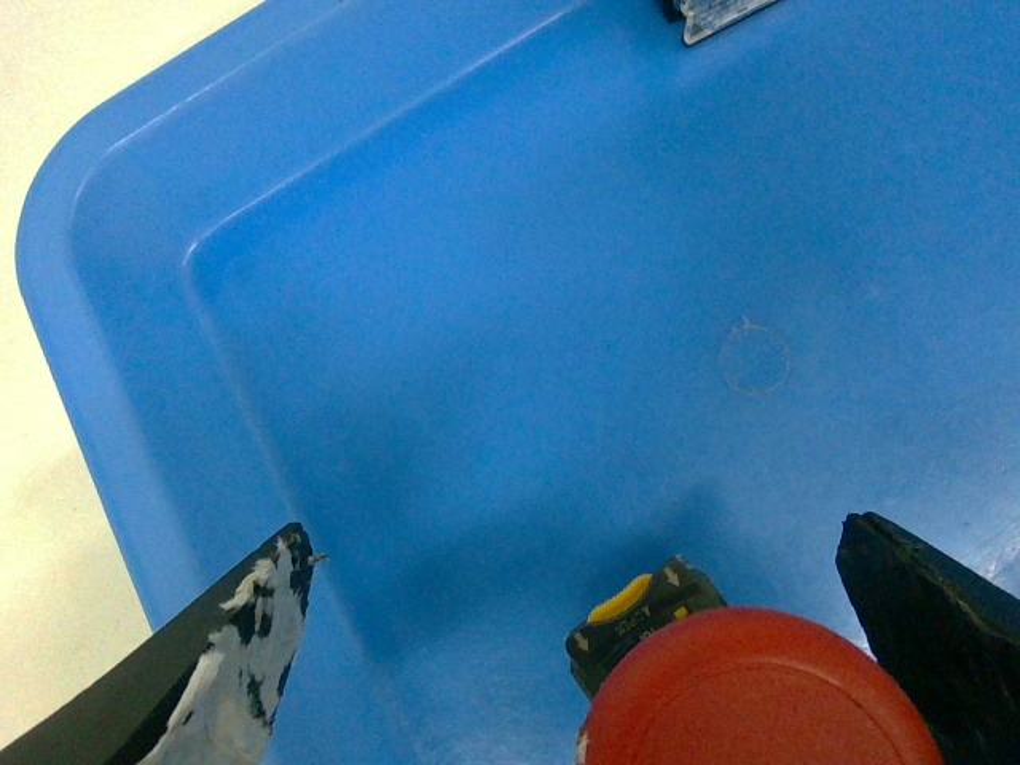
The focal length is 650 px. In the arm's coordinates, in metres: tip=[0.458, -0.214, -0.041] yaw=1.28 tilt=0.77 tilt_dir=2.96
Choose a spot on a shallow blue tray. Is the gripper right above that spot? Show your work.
Shallow blue tray: at (477, 319)
Spot straight below the gripper: (590, 547)
Error right in the picture ≈ -0.024 m
Error up in the picture ≈ 0.055 m
Picture right, in the arm's axes = (cos(yaw), sin(yaw)) = (cos(1.28), sin(1.28)) = (0.287, 0.958)
Picture up, in the arm's axes = (-sin(yaw), cos(yaw)) = (-0.958, 0.287)
Move = error right × picture right + error up × picture up = -0.024 × (0.287, 0.958) + 0.055 × (-0.958, 0.287) = (-0.060, -0.007) m
Goal = tip + move = (0.458, -0.214) + (-0.060, -0.007) = (0.398, -0.221) m
Length of the move = √((-0.060)² + (-0.007)²) = 0.060 m
Lined up (within 0.02 m)? 0.060 ≥ 0.02, so no
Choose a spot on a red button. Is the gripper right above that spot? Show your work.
Red button: at (757, 697)
Spot straight below the gripper: (590, 547)
Error right in the picture ≈ 0.019 m
Error up in the picture ≈ -0.016 m
Picture right, in the arm's axes = (cos(yaw), sin(yaw)) = (cos(1.28), sin(1.28)) = (0.287, 0.958)
Picture up, in the arm's axes = (-sin(yaw), cos(yaw)) = (-0.958, 0.287)
Move = error right × picture right + error up × picture up = 0.019 × (0.287, 0.958) + (-0.016) × (-0.958, 0.287) = (0.021, 0.014) m
Goal = tip + move = (0.458, -0.214) + (0.021, 0.014) = (0.479, -0.200) m
Length of the move = √(0.021² + 0.014²) = 0.025 m
Lined up (within 0.02 m)? 0.025 ≥ 0.02, so no
